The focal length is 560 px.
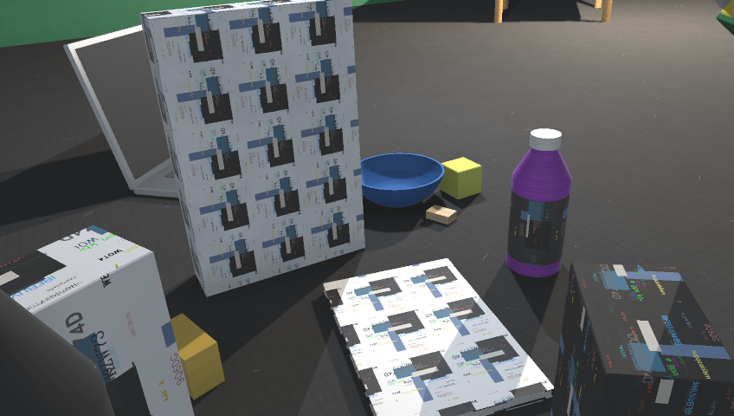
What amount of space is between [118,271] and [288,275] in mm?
336

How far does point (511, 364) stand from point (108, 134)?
2.113 feet

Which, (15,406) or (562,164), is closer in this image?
(15,406)

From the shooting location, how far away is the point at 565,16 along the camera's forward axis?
2.193 m

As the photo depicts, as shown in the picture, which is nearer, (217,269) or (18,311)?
(18,311)

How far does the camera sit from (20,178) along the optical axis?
928mm

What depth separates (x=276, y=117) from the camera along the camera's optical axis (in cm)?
55.9

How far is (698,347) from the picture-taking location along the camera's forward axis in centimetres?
27.4

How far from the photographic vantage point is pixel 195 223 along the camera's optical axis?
1.840 feet

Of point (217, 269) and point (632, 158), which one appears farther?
point (632, 158)

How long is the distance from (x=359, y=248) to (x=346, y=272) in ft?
0.166

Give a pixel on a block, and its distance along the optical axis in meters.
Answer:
[441,214], 0.722 meters

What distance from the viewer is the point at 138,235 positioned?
28.82 inches

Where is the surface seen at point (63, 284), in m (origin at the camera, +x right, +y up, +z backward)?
(-0.156, -0.039, -0.288)

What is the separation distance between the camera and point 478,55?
1.626 meters

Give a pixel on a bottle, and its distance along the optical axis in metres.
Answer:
[538, 207], 0.568 metres

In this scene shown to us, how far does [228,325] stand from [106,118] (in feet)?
1.398

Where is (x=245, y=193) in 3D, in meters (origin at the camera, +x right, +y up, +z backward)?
(-0.124, 0.015, -0.575)

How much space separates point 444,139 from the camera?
1001mm
